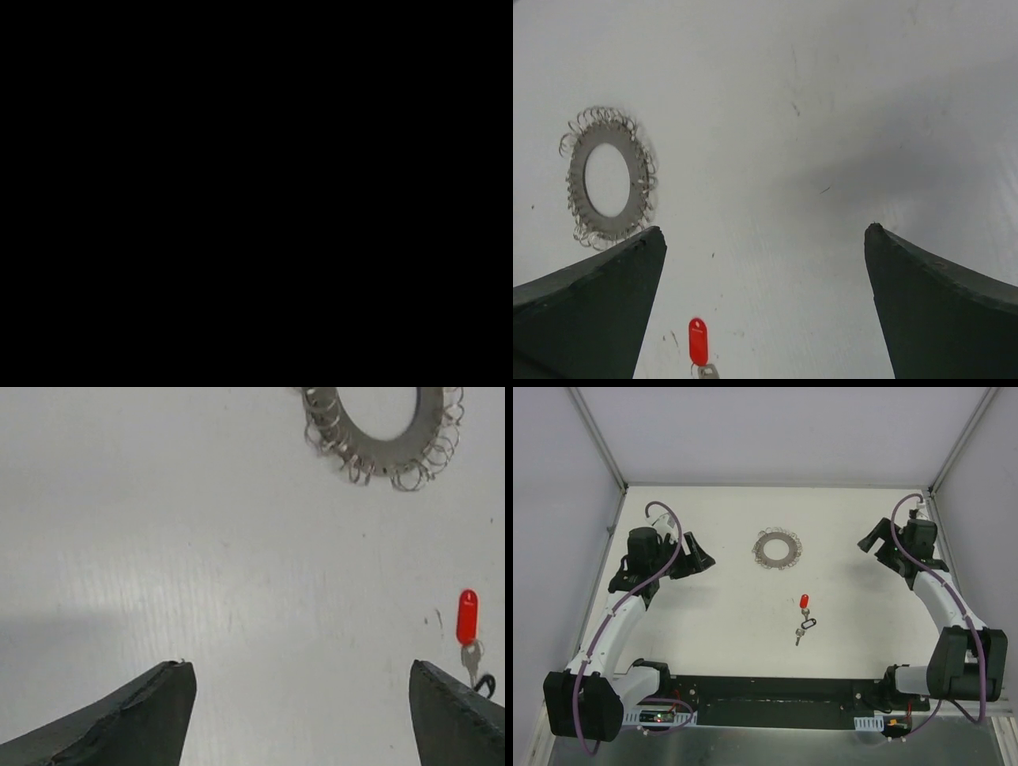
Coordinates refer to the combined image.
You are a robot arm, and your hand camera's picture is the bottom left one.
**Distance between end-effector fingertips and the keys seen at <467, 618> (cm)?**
roughly 29.3 cm

